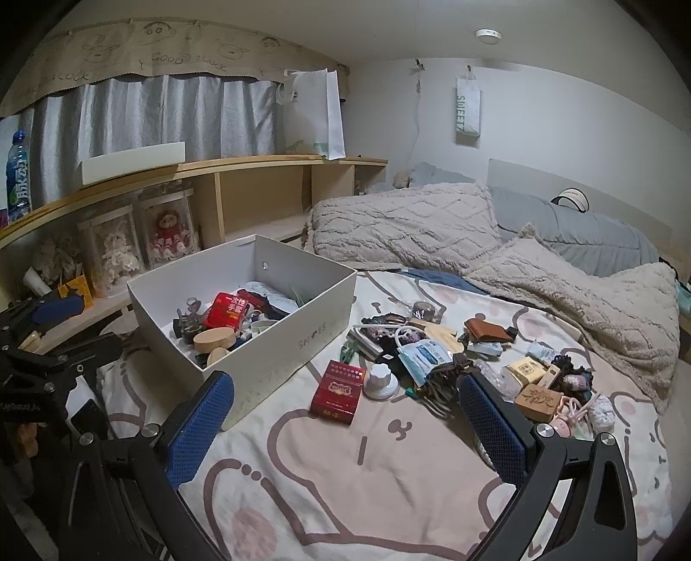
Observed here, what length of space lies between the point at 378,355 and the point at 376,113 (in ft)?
4.608

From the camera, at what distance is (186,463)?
6.3 cm

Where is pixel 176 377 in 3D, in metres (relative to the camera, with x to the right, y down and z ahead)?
(-0.233, 0.110, 0.298)

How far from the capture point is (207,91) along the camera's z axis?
674 mm

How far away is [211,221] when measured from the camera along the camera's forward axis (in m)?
0.676

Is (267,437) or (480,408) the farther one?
(267,437)

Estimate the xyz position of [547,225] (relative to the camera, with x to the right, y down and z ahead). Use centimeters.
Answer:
(73.6, -26.6, 75.4)

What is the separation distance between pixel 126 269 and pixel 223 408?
2.215 ft

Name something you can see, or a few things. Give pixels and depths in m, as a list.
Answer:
- white box [277, 363]: 0.326 m
- brown wallet [488, 330]: 0.433 m
- white knob [381, 380]: 0.346 m
- carved wooden block [539, 402]: 0.273 m
- red carton [338, 392]: 0.329 m
- face mask pack [421, 353]: 0.391 m

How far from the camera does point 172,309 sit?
0.423 m

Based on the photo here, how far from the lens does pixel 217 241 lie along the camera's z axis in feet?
2.285

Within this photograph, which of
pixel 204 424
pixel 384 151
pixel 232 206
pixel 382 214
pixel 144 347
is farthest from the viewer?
pixel 384 151

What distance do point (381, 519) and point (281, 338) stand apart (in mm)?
236

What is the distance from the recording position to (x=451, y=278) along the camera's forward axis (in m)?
0.670

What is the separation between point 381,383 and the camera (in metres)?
0.348

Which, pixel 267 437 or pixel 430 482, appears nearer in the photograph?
pixel 430 482

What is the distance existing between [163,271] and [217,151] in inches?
28.84

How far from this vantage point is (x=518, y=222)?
31.93 inches
